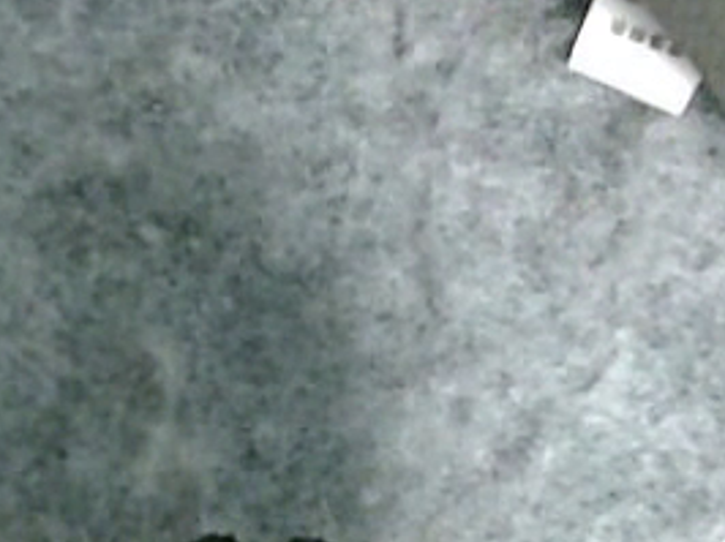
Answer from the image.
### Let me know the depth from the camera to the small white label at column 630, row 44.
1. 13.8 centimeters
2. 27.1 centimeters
1

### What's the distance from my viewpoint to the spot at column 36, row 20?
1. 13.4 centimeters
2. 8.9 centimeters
1

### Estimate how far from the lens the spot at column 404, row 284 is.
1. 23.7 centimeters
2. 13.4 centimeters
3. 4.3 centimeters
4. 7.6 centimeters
2

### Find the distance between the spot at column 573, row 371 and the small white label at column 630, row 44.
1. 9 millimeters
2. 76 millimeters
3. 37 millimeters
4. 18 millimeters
3

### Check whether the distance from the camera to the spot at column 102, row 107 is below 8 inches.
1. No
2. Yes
2

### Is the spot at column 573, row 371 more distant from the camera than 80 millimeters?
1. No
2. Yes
2

